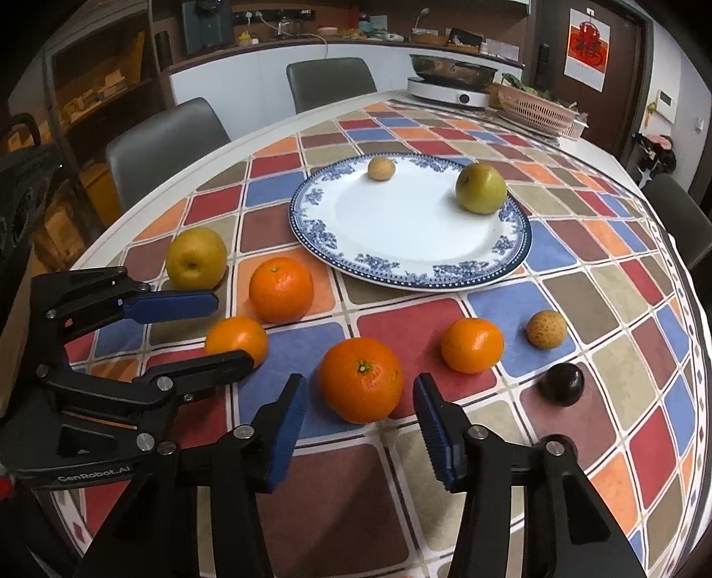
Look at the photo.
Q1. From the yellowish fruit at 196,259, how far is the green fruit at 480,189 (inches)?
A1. 8.9 in

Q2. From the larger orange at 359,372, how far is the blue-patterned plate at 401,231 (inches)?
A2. 5.4 in

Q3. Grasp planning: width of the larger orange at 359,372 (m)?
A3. 0.037 m

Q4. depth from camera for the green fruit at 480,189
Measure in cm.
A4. 20.4 cm

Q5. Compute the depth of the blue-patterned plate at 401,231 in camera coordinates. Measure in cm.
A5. 21.3 cm

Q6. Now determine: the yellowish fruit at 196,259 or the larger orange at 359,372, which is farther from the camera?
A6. the yellowish fruit

